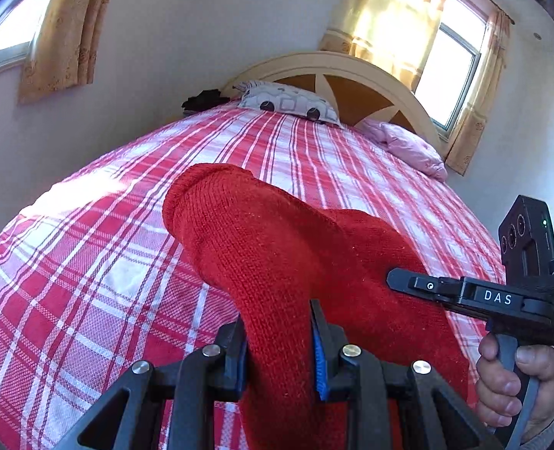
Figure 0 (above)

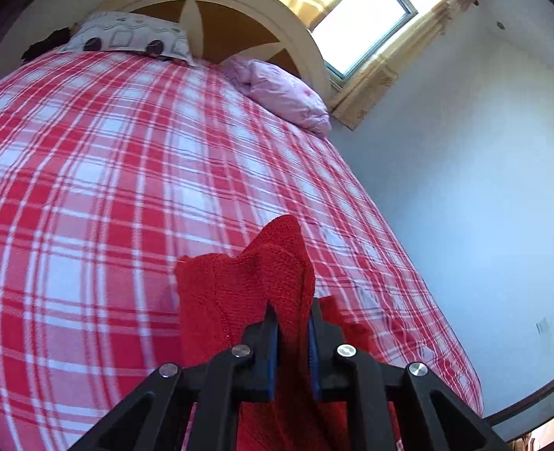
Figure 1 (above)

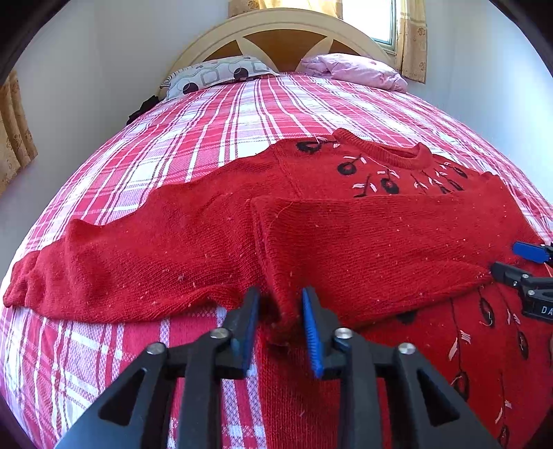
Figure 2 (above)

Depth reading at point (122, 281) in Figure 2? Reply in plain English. Point (122, 281) in Figure 2 appears at a camera distance of 5.1in.
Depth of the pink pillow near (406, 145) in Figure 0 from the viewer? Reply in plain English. The distance from the camera to the pink pillow near (406, 145) in Figure 0 is 46.4in.
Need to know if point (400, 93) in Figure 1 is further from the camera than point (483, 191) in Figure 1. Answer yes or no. Yes.
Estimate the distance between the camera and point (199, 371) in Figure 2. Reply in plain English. Along the camera's viewing axis, point (199, 371) in Figure 2 is 2.1in out.
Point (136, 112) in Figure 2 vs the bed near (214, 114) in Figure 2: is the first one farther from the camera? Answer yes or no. Yes.
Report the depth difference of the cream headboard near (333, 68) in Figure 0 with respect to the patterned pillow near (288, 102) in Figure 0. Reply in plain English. The distance from the camera to the cream headboard near (333, 68) in Figure 0 minus the distance to the patterned pillow near (288, 102) in Figure 0 comes out to 8.9in.
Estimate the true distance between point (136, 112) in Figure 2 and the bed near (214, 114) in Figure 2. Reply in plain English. The direct distance between point (136, 112) in Figure 2 and the bed near (214, 114) in Figure 2 works out to 44.8in.
